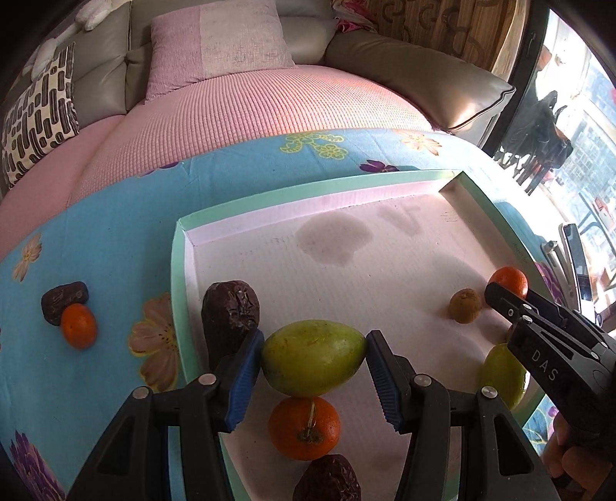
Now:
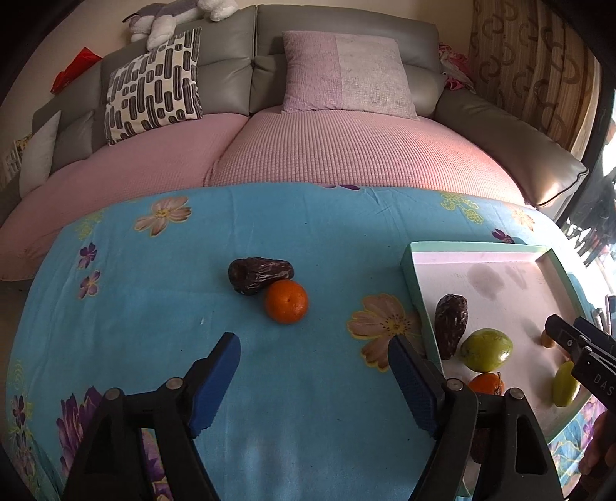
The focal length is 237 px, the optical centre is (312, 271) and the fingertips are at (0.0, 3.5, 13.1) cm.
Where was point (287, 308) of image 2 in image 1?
[72, 335]
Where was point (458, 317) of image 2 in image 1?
[216, 320]
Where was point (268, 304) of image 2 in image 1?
[64, 333]
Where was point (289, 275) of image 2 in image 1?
[82, 296]
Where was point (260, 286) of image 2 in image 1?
[59, 316]
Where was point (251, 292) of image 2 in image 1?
[58, 323]
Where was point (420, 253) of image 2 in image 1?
[205, 227]
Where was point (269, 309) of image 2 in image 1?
[66, 338]
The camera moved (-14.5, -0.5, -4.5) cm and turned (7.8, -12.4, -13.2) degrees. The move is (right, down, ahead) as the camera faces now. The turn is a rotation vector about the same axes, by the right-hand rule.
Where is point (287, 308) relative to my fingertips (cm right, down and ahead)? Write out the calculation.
Same point in image 1: (72, 335)
Lens distortion: too large to triangulate
Depth ≈ 18.2 cm
Right of the camera = (x - centre x) * depth / focal length = (287 - 312) * 18.2 / 237 = -1.9 cm
Down from the camera = (y - centre y) * depth / focal length = (308 - 271) * 18.2 / 237 = 2.8 cm
From the fingertips = (right, down, depth) - fingertips = (-1.9, 2.8, 18.2) - (0.0, 3.5, 13.1) = (-1.9, -0.7, 5.1) cm
Between the fingers? no
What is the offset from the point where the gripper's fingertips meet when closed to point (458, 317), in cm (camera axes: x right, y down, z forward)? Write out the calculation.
Same point in image 1: (216, 320)
Lens distortion: too large to triangulate
Depth ≈ 16.6 cm
Right of the camera ≈ 12.0 cm
Down from the camera ≈ 3.8 cm
From the fingertips = (right, down, depth) - fingertips = (12.0, 3.8, 16.6) - (0.0, 3.5, 13.1) = (12.0, 0.3, 3.5) cm
Between the fingers? no
